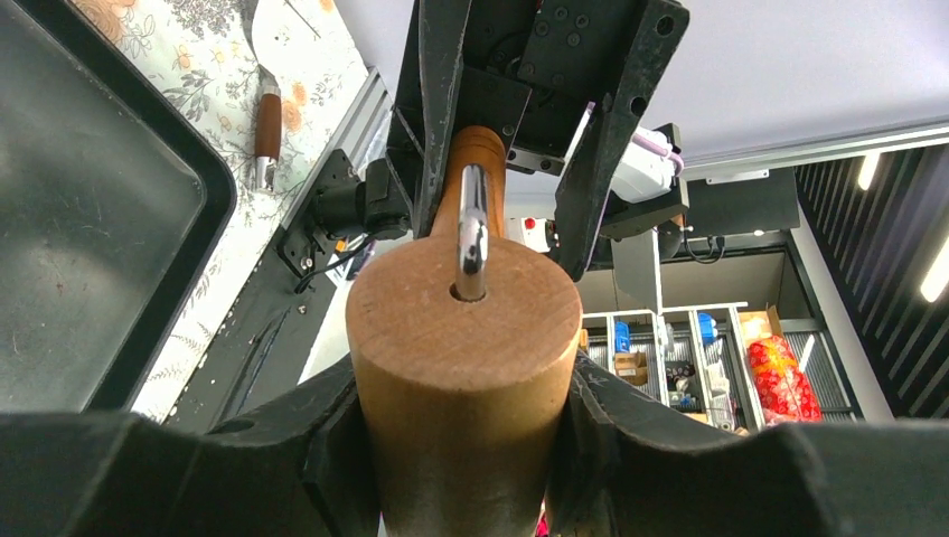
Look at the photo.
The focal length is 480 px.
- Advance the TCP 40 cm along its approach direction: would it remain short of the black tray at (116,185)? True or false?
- false
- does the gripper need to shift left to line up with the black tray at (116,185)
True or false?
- true
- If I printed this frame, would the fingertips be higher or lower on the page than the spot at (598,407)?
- higher
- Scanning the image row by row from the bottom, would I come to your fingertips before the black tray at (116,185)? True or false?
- true
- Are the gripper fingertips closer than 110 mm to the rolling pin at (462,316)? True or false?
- true
